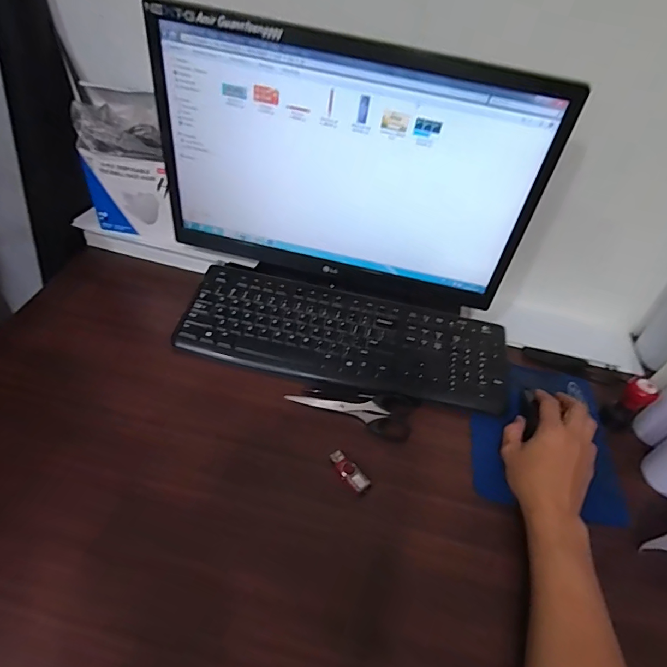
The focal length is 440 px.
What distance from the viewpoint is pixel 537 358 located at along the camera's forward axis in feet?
2.141

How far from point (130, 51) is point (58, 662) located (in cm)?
73.5

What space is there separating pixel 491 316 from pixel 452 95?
1.186 ft

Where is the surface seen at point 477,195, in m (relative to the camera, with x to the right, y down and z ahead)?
(0.168, -0.160, 0.504)

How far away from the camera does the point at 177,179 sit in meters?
0.563

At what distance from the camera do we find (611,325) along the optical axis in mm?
712

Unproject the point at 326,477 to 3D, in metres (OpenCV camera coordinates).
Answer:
(-0.007, 0.159, 0.476)

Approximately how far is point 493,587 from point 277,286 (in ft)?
1.500

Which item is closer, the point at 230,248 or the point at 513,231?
the point at 513,231

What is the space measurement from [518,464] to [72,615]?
0.451 meters

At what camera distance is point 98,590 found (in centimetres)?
38.7

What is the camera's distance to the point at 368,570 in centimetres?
41.4

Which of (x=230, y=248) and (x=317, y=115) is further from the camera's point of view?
(x=230, y=248)

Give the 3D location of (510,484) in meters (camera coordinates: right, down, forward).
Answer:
(0.199, 0.169, 0.480)

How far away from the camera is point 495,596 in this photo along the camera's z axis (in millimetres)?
412

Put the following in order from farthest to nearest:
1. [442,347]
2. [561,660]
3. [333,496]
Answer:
[442,347] > [333,496] > [561,660]

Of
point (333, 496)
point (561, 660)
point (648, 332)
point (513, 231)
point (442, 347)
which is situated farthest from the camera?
point (648, 332)

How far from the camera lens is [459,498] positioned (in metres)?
0.475

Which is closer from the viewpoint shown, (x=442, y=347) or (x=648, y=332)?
(x=442, y=347)

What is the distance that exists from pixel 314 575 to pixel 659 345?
0.602 metres

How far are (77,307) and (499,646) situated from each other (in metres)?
0.641

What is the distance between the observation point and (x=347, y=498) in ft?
1.510

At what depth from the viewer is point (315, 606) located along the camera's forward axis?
1.280 ft
